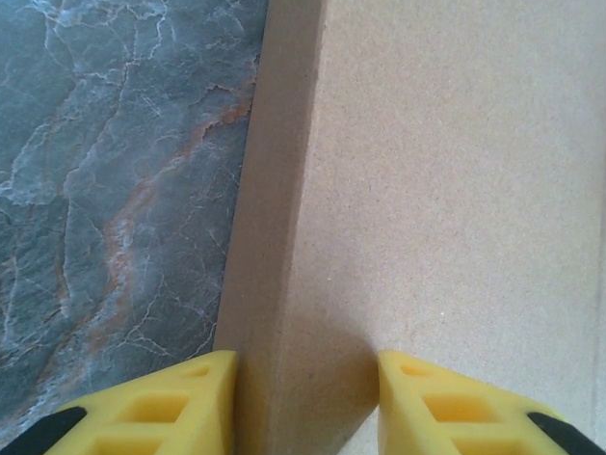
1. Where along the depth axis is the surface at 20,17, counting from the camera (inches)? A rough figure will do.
4 in
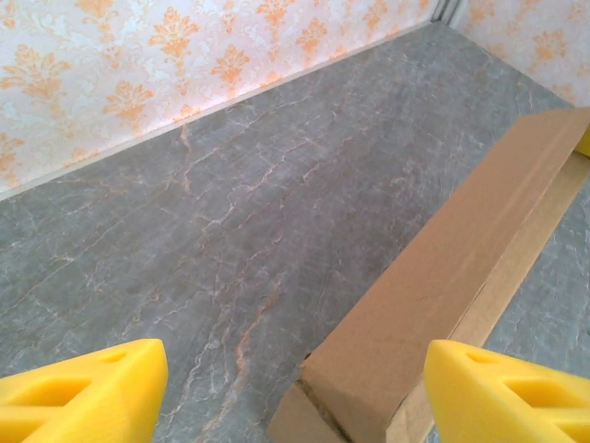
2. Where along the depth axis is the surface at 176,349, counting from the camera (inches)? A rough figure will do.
12 in
